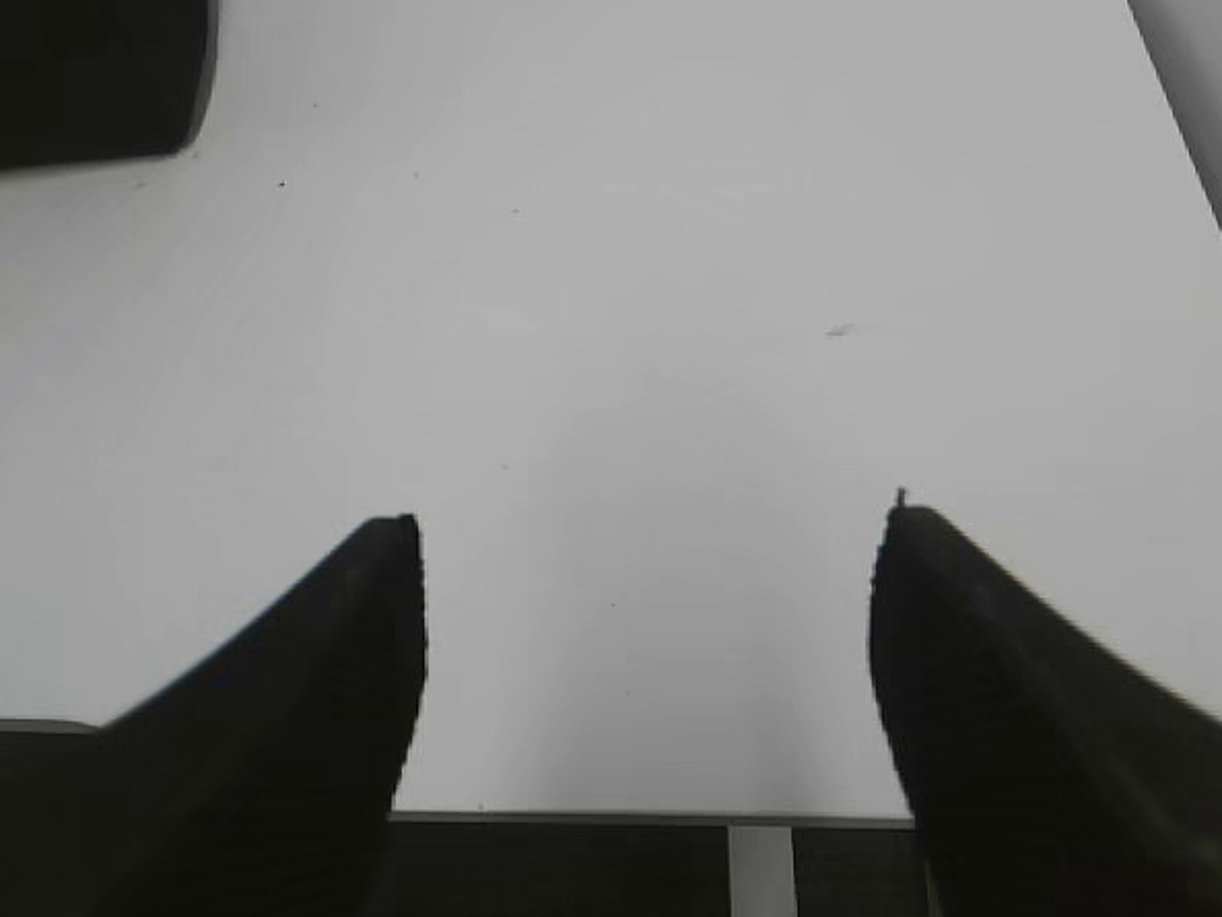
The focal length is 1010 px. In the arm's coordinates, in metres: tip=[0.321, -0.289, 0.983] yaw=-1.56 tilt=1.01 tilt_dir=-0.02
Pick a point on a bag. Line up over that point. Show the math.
Bag: pixel (104, 31)
Spot straight below the gripper: (606, 860)
Offset right in the image: about -0.186 m
Offset up in the image: about 0.267 m
Image right, in the arm's axes = (cos(yaw), sin(yaw)) = (cos(-1.56), sin(-1.56)) = (0.011, -1.000)
Image up, in the arm's axes = (-sin(yaw), cos(yaw)) = (1.000, 0.011)
Move = offset right * image right + offset up * image up = -0.186 * (0.011, -1.000) + 0.267 * (1.000, 0.011) = (0.265, 0.189) m
Target = tip + move = (0.321, -0.289) + (0.265, 0.189) = (0.586, -0.100) m
Distance to move = sqrt(0.265^2 + 0.189^2) = 0.325 m
Lined up before moving (within 0.02 m)? 0.325 >= 0.02, so no
